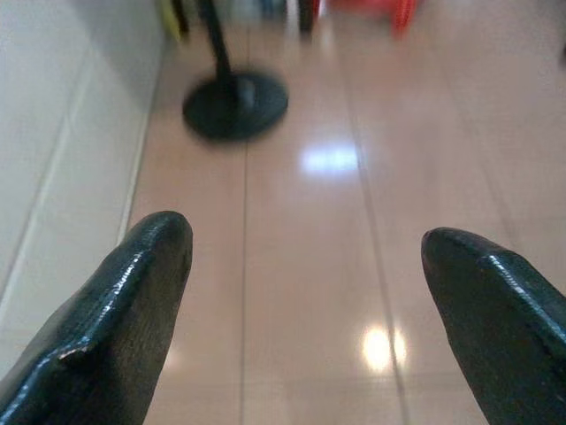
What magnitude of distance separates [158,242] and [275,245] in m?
0.749

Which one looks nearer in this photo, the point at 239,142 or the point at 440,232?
the point at 440,232

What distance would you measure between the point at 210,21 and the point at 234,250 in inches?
20.88

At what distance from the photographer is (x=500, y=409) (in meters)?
0.069

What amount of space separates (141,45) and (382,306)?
35.91 inches

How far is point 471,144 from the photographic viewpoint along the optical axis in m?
0.890

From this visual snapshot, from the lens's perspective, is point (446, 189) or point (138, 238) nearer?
point (138, 238)

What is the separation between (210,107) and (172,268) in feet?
3.255

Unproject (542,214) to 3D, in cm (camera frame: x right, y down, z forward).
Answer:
(58.2, 0.7, 81.3)

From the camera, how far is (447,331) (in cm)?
8.9

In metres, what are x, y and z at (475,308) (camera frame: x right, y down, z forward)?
(0.040, 0.021, 0.076)

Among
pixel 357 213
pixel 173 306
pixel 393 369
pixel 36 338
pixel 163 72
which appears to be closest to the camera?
pixel 36 338

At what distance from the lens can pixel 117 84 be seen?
85.6cm

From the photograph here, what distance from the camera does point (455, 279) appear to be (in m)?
0.084

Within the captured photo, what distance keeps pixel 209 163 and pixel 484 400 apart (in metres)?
0.889

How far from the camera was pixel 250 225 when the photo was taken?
0.841 meters

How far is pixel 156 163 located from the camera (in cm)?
92.7

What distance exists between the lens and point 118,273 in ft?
0.215

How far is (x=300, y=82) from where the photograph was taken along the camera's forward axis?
1036 mm

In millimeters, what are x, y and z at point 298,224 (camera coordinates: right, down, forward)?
(29, 30, 841)

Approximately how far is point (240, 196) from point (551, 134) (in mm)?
780

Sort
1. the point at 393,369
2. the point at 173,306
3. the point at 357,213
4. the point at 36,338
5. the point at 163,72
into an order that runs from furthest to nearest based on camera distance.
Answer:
the point at 163,72 > the point at 357,213 > the point at 393,369 > the point at 173,306 > the point at 36,338
